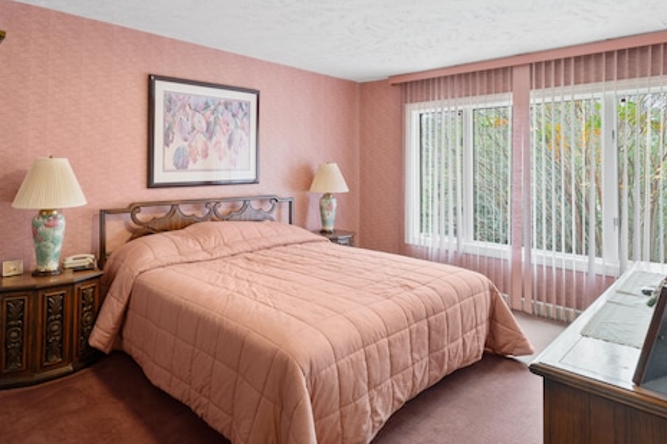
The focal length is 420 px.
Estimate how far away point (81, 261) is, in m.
2.906
